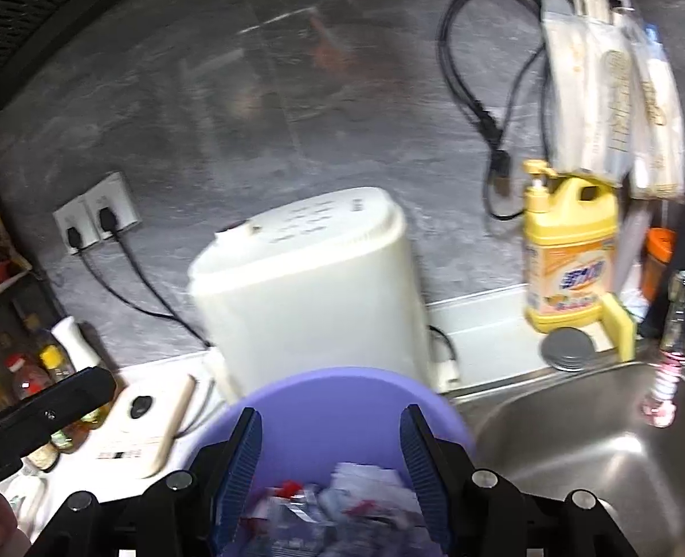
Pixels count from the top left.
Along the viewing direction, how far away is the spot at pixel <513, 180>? 17.1 inches
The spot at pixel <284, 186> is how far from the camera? 17.9 inches
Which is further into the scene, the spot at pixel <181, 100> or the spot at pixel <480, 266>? the spot at pixel <480, 266>
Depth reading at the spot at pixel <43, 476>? 16.2 inches
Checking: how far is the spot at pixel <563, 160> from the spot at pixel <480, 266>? 7.9 inches
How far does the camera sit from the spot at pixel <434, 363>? 15.5 inches
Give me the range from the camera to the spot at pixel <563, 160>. 14.2 inches
